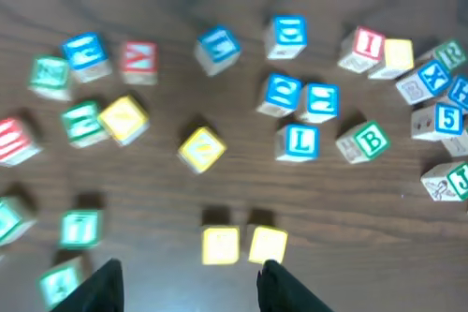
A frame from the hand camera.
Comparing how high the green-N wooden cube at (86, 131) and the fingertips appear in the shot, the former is higher.
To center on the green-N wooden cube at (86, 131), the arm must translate left.
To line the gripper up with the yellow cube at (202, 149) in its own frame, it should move 1.2 cm to the right and 3.4 cm down.
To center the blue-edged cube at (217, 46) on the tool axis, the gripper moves 2.7 cm to the right and 5.0 cm up.
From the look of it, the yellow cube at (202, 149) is 27.7 cm from the camera.
